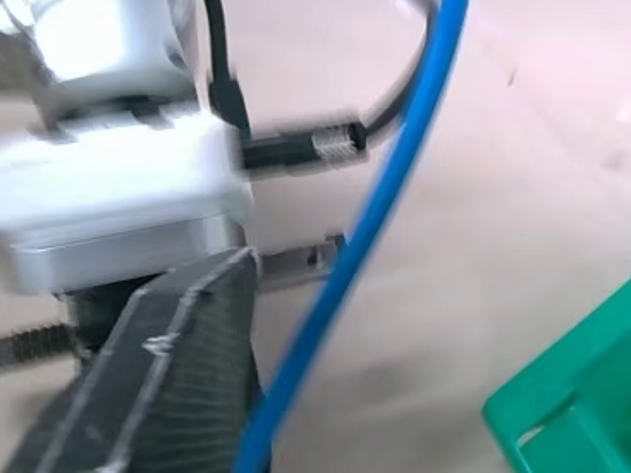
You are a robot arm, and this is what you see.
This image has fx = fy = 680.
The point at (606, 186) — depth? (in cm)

32cm

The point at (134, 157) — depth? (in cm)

15cm

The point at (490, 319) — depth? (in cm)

25cm

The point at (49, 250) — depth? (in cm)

15cm

